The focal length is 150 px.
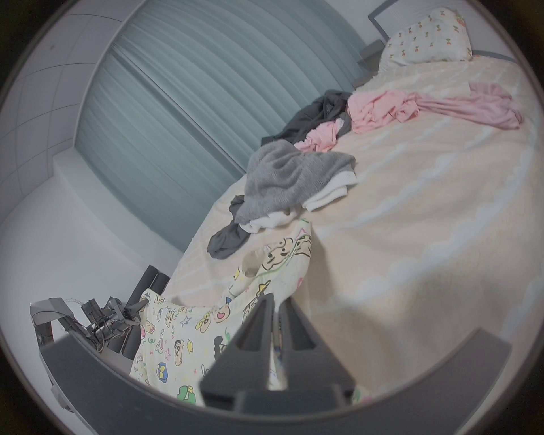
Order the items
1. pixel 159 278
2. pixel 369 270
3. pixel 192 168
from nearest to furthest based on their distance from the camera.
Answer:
pixel 369 270, pixel 192 168, pixel 159 278

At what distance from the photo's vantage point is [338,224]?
0.158m

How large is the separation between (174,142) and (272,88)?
3.458 feet

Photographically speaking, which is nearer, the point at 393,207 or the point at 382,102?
the point at 393,207

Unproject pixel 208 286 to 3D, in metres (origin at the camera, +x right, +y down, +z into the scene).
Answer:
(-0.133, 0.144, 0.279)

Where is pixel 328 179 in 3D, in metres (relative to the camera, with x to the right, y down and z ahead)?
(0.080, -0.054, 0.197)

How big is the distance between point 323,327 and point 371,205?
0.130 m

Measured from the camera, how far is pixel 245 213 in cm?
26.7

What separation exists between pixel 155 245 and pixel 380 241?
244.8cm

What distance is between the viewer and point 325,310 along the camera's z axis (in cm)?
10.3

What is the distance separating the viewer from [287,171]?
226mm

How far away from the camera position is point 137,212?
1631 mm

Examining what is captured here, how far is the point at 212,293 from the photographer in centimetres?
24.8

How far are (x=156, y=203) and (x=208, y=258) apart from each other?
180.0cm

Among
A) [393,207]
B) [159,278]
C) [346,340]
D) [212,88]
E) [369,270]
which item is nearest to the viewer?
[346,340]

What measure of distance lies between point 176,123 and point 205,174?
593mm

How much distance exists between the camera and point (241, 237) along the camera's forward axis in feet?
0.986

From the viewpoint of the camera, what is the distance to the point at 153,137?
44.78 inches

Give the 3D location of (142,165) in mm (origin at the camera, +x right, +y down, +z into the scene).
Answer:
(-1489, -602, 1299)

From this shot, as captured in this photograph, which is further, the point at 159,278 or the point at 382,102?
the point at 159,278

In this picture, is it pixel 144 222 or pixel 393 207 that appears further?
pixel 144 222

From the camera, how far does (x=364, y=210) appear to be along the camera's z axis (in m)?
0.146

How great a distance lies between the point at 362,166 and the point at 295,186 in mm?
112
